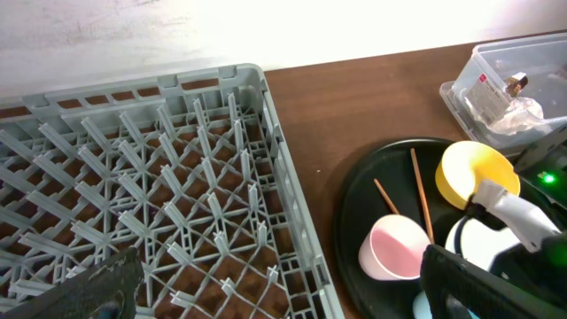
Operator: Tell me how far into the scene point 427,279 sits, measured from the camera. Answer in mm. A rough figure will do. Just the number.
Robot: 93
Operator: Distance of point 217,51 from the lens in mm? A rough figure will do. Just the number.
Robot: 544
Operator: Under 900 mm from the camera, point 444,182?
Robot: Yes.
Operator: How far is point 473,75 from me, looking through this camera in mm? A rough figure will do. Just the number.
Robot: 532
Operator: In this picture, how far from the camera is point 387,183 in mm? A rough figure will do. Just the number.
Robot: 483
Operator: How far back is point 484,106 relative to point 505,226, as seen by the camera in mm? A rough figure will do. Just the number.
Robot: 220
